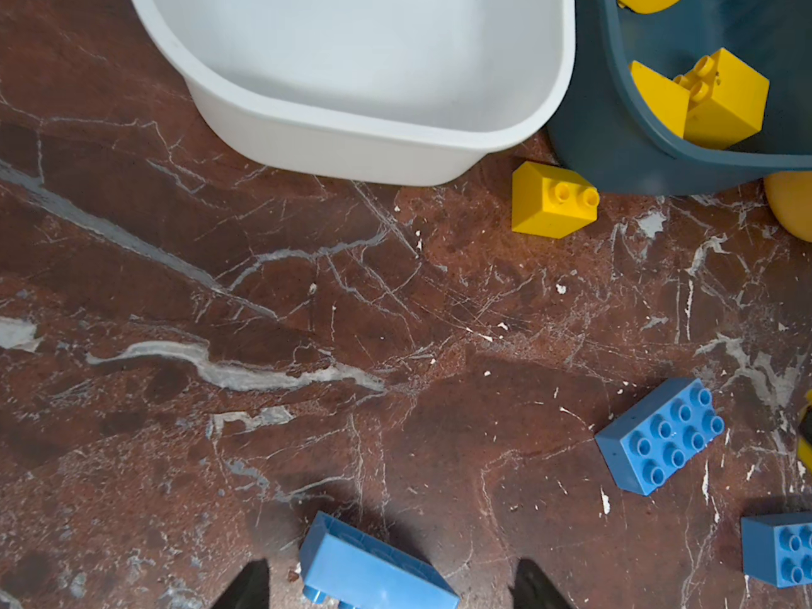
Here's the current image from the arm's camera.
1. For someone behind the camera facing the same way, is the yellow lego at (x=554, y=200) on their right-hand side?
yes
2. Dragging the blue brick at (x=667, y=429) to the left in the image: toward the centre or away from the centre?
toward the centre
